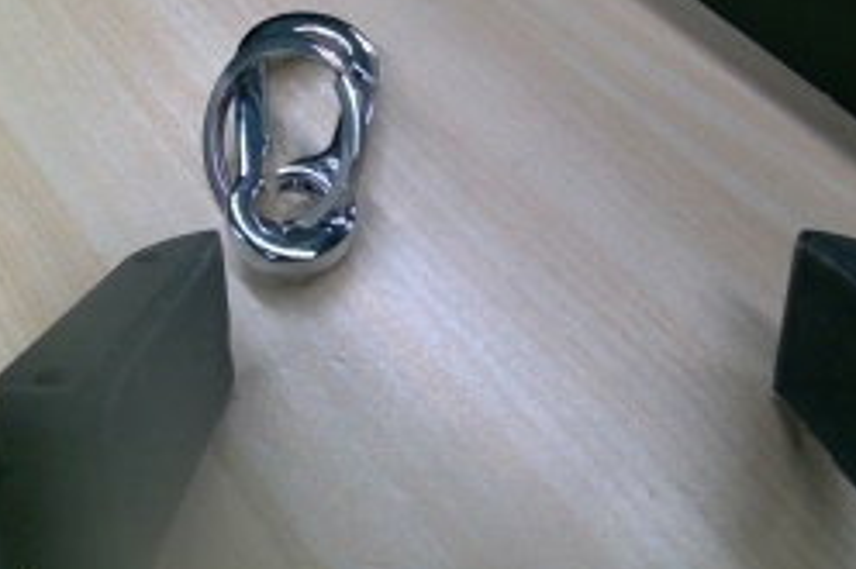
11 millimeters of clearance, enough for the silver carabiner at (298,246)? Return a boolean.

False

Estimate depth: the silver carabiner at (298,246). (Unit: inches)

4.2 inches, roughly.

